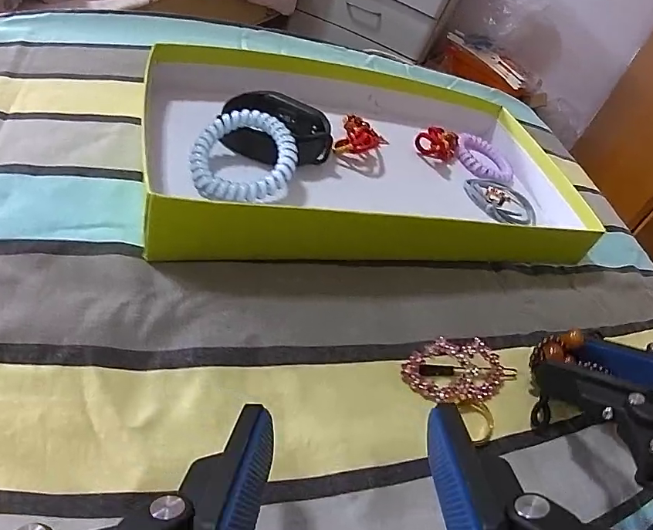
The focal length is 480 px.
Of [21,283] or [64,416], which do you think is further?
[21,283]

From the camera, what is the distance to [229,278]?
0.193 meters

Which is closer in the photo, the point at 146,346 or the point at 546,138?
the point at 146,346

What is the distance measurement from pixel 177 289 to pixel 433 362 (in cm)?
10.9

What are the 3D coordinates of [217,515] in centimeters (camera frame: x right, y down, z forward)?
(-2.0, 4.5, 7.5)

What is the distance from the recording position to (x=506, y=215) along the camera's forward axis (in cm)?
29.3

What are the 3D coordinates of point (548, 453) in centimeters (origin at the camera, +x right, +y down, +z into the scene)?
(9.9, 8.3, 18.3)

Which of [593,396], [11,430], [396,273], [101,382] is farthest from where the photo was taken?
[396,273]

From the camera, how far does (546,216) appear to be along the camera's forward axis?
0.325 m

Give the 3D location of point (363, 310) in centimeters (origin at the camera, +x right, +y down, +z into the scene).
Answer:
(1.6, 2.0, 20.5)

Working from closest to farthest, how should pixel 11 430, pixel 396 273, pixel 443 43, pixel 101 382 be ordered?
pixel 11 430 < pixel 101 382 < pixel 396 273 < pixel 443 43

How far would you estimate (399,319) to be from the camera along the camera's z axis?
209mm

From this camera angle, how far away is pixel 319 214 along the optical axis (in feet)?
0.624

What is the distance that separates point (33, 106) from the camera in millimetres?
228

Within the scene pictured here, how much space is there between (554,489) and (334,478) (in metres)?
0.101

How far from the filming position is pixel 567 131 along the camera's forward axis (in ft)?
5.058

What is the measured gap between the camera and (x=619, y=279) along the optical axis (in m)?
0.306

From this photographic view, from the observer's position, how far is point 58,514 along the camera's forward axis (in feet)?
0.358

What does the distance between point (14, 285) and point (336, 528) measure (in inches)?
5.77

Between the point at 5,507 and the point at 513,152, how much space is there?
1.274ft

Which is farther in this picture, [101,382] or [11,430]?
[101,382]

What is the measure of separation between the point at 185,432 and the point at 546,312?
0.205 m

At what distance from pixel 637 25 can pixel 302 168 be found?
1.625 metres
